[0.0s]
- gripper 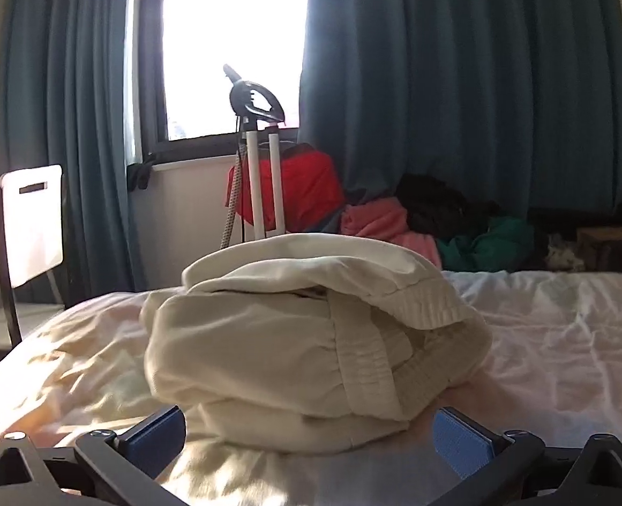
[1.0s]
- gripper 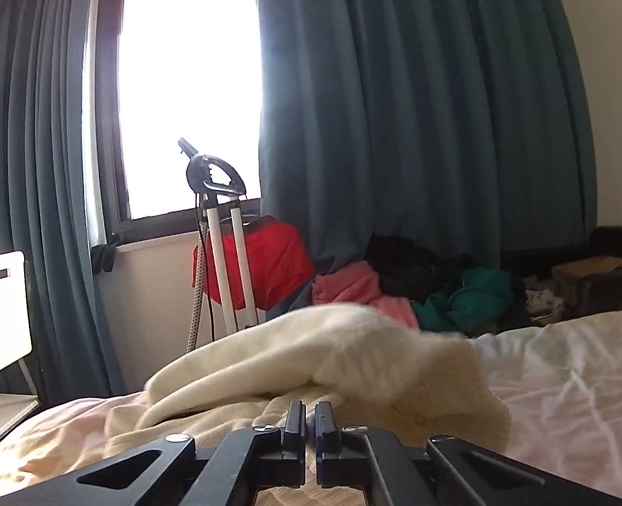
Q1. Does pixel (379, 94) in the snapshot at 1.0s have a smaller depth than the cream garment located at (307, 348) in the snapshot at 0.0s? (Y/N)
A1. N

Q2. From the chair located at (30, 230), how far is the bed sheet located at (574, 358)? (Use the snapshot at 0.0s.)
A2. Approximately 1383 millimetres

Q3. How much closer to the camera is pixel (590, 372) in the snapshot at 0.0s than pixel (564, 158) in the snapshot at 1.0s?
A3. 1266 millimetres

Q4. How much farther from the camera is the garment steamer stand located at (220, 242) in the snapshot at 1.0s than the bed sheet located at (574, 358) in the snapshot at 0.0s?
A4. 635 millimetres

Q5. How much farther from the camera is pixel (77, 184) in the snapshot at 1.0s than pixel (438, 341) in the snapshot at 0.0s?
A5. 1080 millimetres

